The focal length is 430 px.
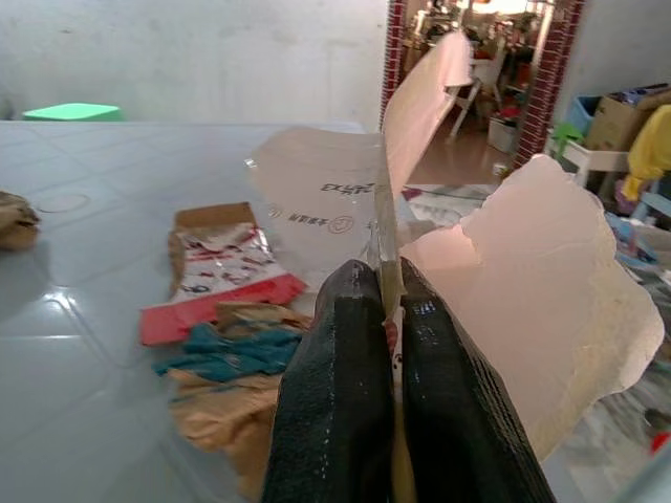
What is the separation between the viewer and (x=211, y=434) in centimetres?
18.9

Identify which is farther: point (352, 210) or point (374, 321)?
point (352, 210)

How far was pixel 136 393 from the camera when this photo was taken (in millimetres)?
240

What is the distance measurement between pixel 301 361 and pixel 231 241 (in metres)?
0.321

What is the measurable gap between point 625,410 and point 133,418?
4.137 feet

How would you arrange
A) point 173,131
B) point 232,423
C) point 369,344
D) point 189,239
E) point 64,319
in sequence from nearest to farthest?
1. point 369,344
2. point 232,423
3. point 64,319
4. point 189,239
5. point 173,131

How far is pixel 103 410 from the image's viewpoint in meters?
0.229

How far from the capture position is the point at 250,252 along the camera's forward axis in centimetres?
36.9

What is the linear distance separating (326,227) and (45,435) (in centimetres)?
18.8

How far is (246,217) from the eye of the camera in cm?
40.0

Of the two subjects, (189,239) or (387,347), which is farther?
(189,239)

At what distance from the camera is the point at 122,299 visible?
316 millimetres

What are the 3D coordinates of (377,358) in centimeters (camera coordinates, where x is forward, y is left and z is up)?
(6.4, -0.6, -1.7)

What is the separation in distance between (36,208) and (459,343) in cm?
51.4

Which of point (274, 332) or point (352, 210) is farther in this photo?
point (274, 332)

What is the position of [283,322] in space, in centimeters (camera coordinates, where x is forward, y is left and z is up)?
(23.8, 2.9, -4.2)

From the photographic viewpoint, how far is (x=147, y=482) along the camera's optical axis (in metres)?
0.195

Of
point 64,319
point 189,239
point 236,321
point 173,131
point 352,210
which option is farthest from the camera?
point 173,131

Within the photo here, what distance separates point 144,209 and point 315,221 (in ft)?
1.210

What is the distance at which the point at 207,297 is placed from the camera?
1.000 feet

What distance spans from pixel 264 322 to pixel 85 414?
10.6 centimetres

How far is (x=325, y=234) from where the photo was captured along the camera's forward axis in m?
0.150

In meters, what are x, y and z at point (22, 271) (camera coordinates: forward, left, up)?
(0.343, 0.253, -0.020)
